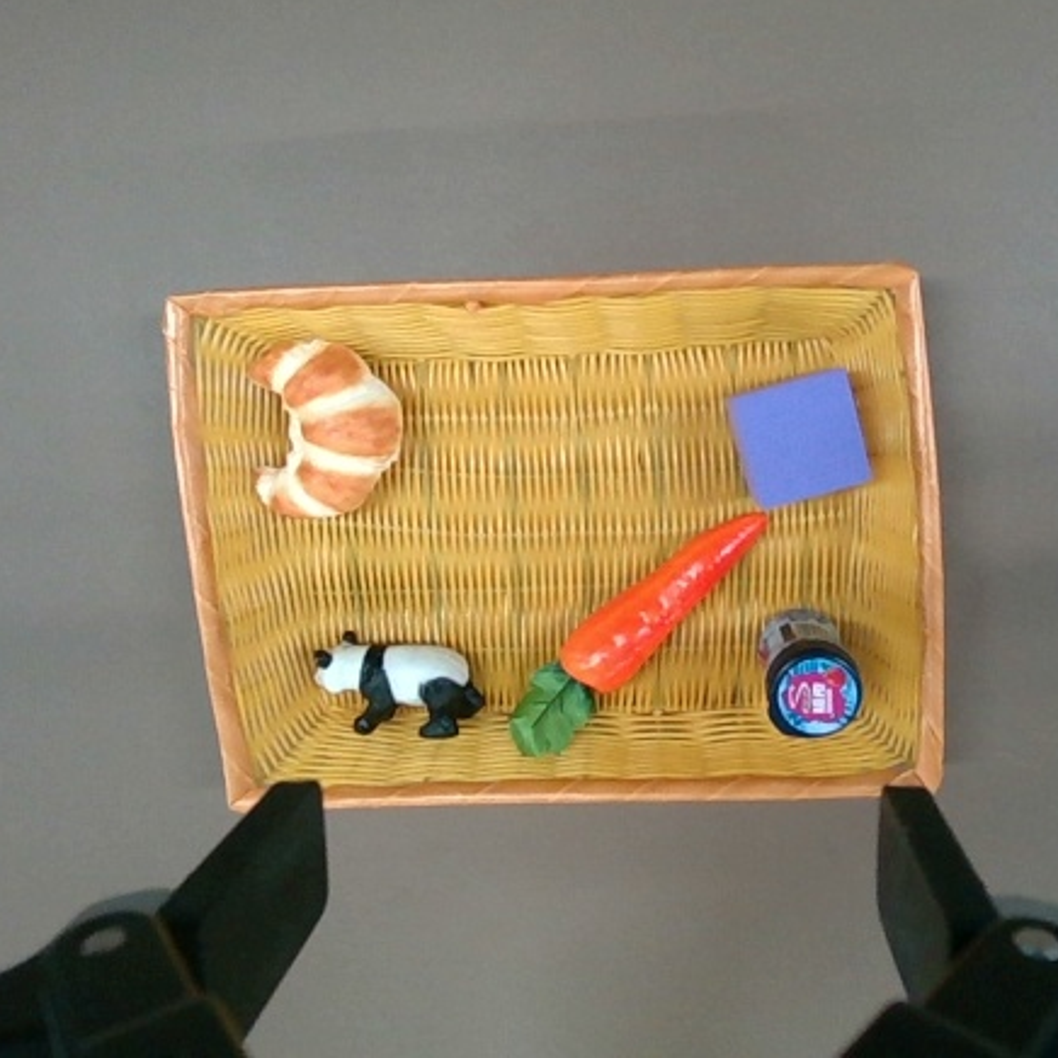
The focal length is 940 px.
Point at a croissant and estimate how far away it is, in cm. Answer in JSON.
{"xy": [343, 408], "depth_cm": 50.5}
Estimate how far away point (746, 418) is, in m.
0.487
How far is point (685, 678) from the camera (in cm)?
56.5
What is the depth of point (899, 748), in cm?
51.8
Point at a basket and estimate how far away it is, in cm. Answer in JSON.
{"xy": [569, 457], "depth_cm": 55.3}
